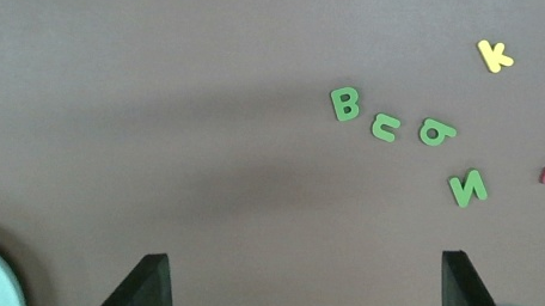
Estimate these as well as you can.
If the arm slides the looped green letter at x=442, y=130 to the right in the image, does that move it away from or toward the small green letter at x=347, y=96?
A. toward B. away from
B
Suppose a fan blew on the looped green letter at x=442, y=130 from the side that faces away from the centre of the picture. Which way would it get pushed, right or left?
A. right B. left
B
